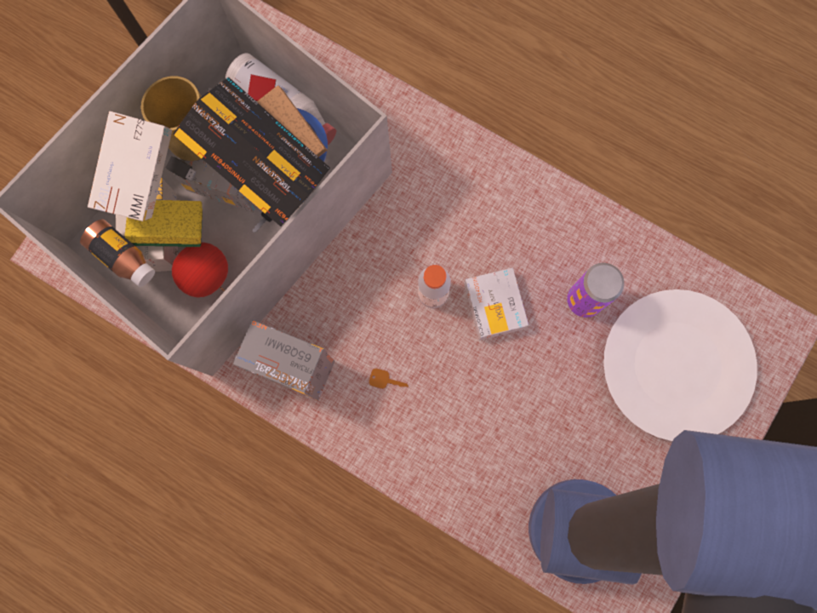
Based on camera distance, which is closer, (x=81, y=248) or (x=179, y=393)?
(x=81, y=248)

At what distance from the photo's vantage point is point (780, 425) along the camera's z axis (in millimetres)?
1687

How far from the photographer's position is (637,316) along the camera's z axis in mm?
1216

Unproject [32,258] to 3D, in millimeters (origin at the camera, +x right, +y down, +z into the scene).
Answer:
(-556, -71, 1254)

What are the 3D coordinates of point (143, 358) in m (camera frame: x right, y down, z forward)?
(-0.586, 0.116, 1.872)

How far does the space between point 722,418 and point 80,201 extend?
0.957m

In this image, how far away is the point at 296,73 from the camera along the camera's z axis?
117.3 centimetres

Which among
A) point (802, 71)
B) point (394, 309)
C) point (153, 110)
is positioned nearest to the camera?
point (153, 110)

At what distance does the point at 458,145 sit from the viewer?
4.186ft

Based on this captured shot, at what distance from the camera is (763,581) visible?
0.518 meters

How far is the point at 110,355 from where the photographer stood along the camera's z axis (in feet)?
6.147

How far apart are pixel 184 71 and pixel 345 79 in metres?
0.243

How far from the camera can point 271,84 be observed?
3.698 feet

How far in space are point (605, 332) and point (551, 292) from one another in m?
0.097

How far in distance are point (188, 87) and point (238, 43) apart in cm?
16.7

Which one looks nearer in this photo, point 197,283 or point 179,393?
point 197,283

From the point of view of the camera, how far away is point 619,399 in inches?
47.04

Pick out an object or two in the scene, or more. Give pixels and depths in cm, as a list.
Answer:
- box [251, 150]: 99.3 cm
- key [383, 379]: 121.5 cm
